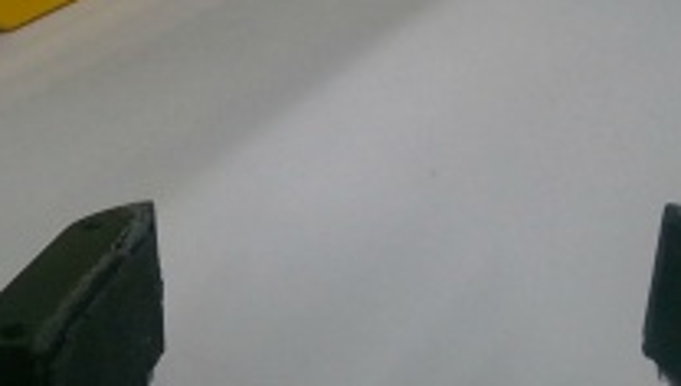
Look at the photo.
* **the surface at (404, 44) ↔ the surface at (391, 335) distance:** 13.6 cm
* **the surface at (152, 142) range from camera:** 24.9 cm
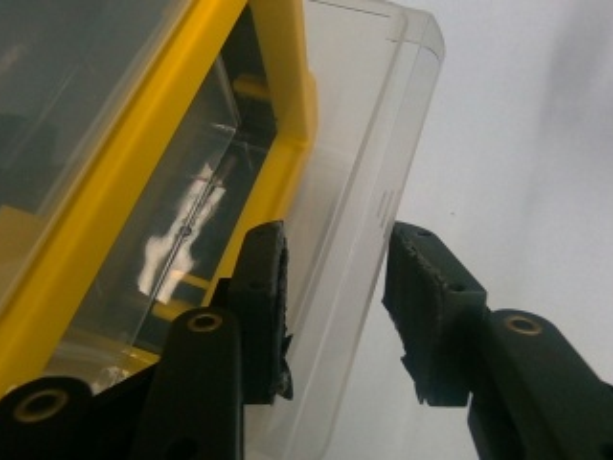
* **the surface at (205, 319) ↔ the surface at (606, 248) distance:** 19.9 cm
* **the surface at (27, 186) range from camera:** 7.7 cm
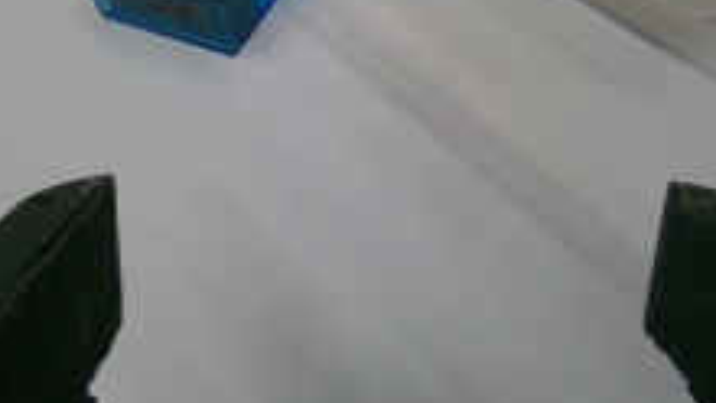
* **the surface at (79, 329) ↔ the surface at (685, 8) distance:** 17.9 cm
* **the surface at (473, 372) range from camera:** 14.6 cm
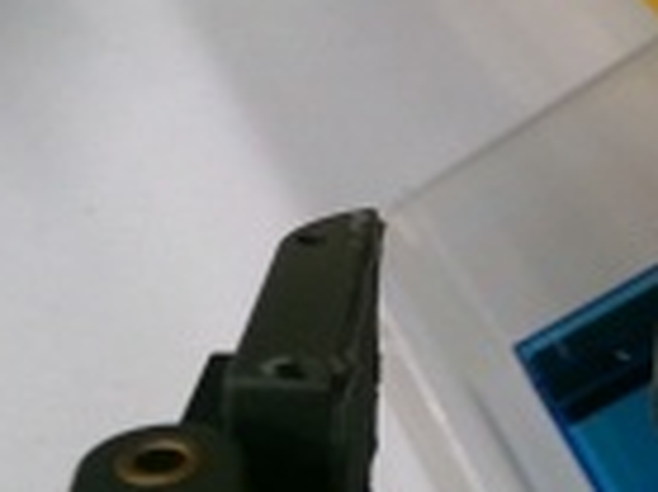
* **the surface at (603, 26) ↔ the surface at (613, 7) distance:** 0.7 cm
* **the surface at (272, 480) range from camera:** 7.4 cm
